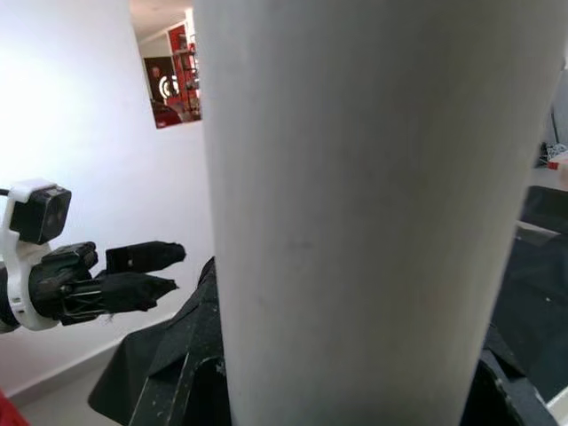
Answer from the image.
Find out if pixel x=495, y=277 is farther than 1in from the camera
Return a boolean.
True

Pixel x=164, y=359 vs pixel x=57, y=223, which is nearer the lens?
Pixel x=164, y=359

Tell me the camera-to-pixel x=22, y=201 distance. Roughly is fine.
Approx. 11in

